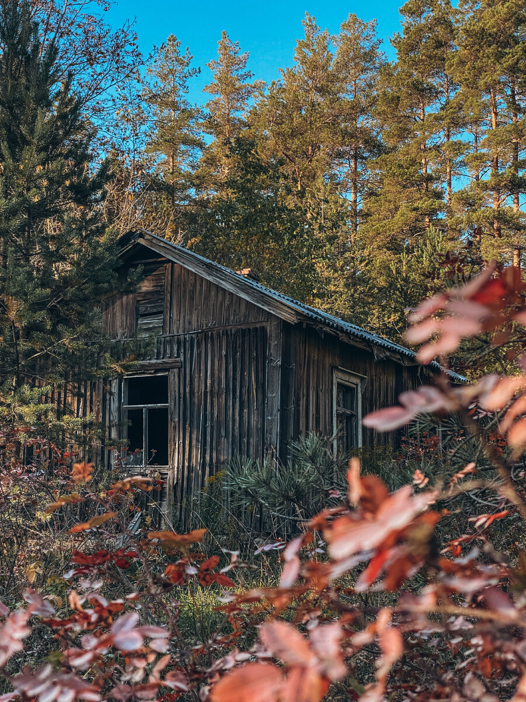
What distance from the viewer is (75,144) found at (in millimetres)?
9422

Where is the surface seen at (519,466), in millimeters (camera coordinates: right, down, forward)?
(1189, 536, 2975)

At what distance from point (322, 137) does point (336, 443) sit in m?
24.0

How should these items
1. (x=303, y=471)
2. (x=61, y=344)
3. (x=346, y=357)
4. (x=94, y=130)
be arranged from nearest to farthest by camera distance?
(x=303, y=471), (x=61, y=344), (x=346, y=357), (x=94, y=130)

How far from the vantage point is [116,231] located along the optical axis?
9484mm

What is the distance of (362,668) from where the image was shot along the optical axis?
3.49m

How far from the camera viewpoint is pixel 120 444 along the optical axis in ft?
30.0

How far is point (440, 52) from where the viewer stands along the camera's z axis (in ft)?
96.2

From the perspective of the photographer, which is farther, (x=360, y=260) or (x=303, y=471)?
(x=360, y=260)

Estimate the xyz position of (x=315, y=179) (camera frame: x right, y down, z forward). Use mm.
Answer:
(2595, -8509, 31797)

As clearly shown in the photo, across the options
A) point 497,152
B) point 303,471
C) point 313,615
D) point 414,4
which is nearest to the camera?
point 313,615

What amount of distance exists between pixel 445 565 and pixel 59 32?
2096 centimetres

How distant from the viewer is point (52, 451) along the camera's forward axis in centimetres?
959

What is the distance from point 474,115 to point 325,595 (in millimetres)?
28232

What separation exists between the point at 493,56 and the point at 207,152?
13.9 m

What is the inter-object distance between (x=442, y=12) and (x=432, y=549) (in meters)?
33.5

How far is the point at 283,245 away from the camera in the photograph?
72.9 ft

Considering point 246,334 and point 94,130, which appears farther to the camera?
point 94,130

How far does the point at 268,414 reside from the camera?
30.2 feet

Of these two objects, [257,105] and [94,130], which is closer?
[94,130]

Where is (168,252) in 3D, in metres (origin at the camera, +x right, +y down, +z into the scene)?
(-1.50, -1.57, 10.20)

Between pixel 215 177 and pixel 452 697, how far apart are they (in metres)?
31.9

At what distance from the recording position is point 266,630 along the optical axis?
87 centimetres
